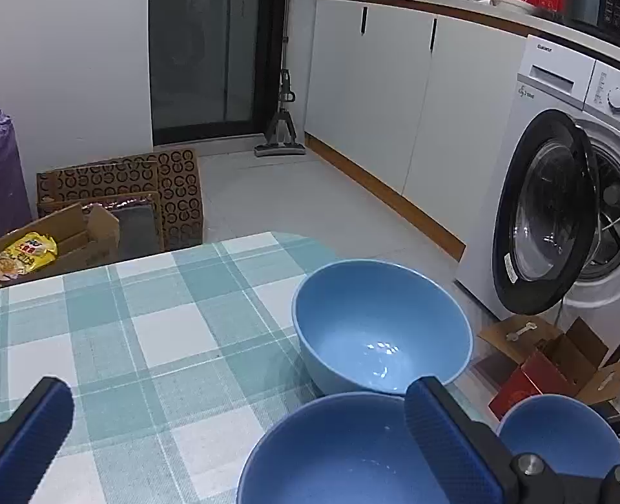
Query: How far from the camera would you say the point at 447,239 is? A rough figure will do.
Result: 145 centimetres
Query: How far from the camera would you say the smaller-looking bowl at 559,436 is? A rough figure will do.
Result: 29 centimetres
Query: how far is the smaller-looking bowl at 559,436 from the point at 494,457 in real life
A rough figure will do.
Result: 32 centimetres
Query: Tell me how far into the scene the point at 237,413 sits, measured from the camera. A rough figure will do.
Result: 33 centimetres
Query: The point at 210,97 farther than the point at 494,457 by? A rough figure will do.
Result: 170 centimetres
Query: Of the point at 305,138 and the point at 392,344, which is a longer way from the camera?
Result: The point at 305,138
